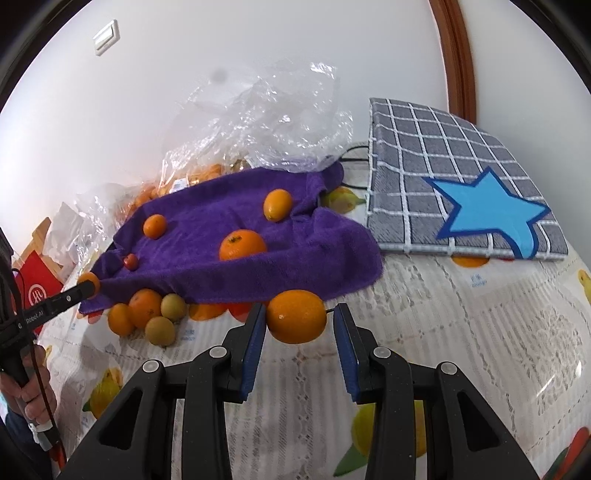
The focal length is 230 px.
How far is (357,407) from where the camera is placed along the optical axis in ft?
0.350

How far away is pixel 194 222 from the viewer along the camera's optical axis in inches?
12.05

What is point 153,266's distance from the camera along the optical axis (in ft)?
0.812

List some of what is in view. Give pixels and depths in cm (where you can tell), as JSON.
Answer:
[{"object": "blue star", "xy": [462, 192], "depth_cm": 19.8}, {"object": "purple towel", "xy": [197, 237], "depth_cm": 27.2}, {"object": "round orange fruit", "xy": [296, 321], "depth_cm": 11.1}, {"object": "lace tablecloth", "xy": [462, 332]}]

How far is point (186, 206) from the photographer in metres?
0.345

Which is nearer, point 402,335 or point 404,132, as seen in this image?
point 402,335

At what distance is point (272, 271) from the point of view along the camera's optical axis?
167 mm

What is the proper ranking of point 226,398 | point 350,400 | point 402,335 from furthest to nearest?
point 402,335
point 350,400
point 226,398

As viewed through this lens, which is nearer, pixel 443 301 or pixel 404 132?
pixel 443 301

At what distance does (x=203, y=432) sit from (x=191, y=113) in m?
0.491

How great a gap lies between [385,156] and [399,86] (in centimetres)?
30.7

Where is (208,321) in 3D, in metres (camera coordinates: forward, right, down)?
(0.177, -0.078, 0.060)

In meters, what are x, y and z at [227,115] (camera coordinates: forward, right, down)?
(0.380, -0.145, -0.271)

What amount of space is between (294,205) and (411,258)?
0.492ft

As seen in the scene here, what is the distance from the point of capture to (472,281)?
14.3 centimetres

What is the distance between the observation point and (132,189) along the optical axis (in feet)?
1.345

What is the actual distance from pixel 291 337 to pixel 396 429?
0.077 metres

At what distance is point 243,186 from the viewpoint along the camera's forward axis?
1.077ft
